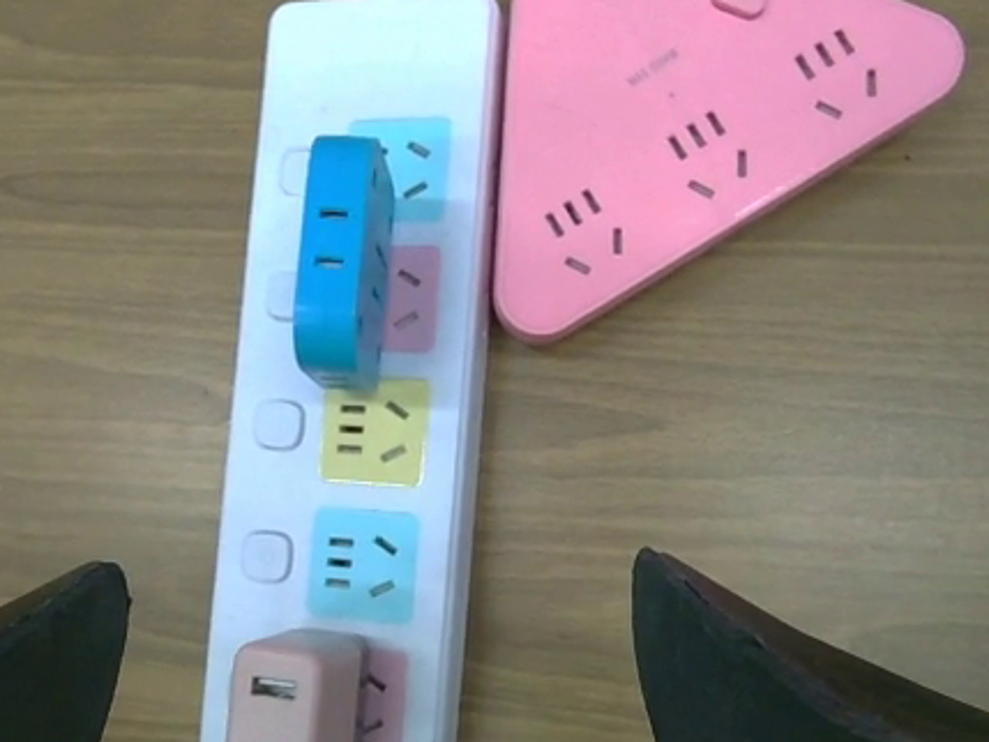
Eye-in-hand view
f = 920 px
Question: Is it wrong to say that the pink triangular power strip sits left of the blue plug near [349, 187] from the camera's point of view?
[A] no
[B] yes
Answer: B

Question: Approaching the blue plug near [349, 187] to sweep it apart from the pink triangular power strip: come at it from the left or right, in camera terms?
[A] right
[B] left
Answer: A

